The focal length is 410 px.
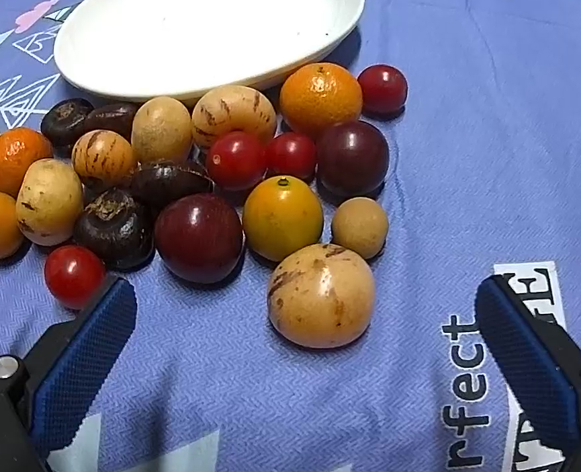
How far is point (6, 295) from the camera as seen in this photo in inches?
7.33

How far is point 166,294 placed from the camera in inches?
7.57

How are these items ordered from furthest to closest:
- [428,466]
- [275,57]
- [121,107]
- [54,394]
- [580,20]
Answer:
[580,20] → [275,57] → [121,107] → [428,466] → [54,394]

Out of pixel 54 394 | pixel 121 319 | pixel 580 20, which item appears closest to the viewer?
pixel 54 394

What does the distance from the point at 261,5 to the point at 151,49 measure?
0.11 m

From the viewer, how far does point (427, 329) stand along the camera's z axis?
17.2 centimetres

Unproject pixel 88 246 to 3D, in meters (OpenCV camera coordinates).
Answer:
(-0.099, 0.008, 0.186)

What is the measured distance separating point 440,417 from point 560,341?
0.283ft

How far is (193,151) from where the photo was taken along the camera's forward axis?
221 mm

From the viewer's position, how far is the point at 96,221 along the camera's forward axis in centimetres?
19.1

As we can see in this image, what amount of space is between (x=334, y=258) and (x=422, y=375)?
0.06 m

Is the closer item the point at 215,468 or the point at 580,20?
the point at 215,468

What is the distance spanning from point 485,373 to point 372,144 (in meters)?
0.12

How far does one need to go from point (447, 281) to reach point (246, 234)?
3.80 inches

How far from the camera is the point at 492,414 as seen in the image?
0.475ft

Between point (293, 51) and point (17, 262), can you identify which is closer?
point (17, 262)

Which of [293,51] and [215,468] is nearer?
[215,468]

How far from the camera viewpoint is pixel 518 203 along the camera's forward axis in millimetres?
207

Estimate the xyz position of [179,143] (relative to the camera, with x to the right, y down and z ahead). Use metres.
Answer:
(-0.059, -0.047, 0.207)

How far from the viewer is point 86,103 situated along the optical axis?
0.809 ft

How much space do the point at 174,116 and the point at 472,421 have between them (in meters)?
0.20

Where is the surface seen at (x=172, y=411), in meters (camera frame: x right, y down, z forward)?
(-0.049, 0.075, 0.157)

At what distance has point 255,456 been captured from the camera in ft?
0.48
